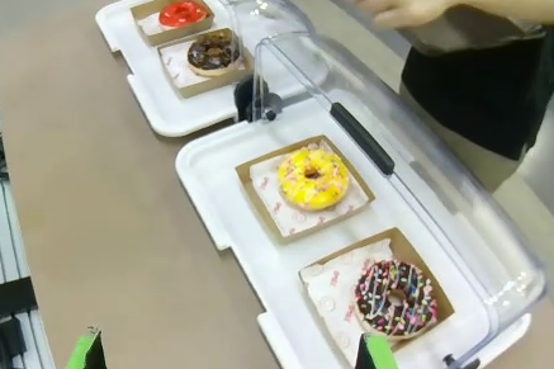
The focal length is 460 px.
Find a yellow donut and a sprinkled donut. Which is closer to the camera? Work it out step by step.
Yellow donut: pixel (315, 179), depth ≈ 58.7 cm
Sprinkled donut: pixel (396, 301), depth ≈ 49.0 cm
Compare the depths: 49.0 < 58.7
Closer to the camera: sprinkled donut
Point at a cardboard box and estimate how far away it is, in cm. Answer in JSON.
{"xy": [244, 170], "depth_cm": 61.8}
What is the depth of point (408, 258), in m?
0.52
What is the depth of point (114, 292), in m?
0.56
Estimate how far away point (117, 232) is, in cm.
61.6
